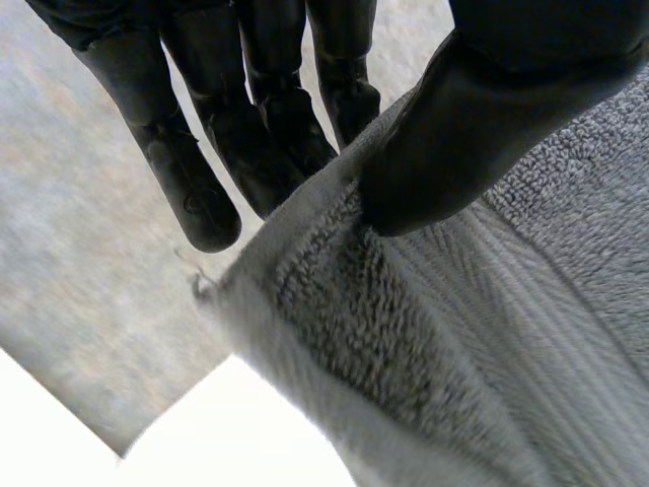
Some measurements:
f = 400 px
Query: how far apart the point at [127, 165] and the point at [141, 363]
(in millimeters)
Result: 294 millimeters
Query: What's the camera's distance to the point at [141, 363] (millimeters)?
Result: 594 millimeters
Query: How far does the point at [128, 176] lie from the point of view of this shot (millimeters)?
Result: 575 millimeters
Query: Estimate the camera's range to the point at [127, 165]. (in millimeters)
Result: 574 millimeters
Query: Say whether the point at [95, 397] is located less than 400 millimeters from the camera that shot this. Return a boolean.
Result: false
Query: Report the depth value at the point at [53, 347]. (in millimeters)
Result: 554 millimeters
Query: From this vantage point, how far off is the point at [70, 57] (millimeters)?
Result: 541 millimeters
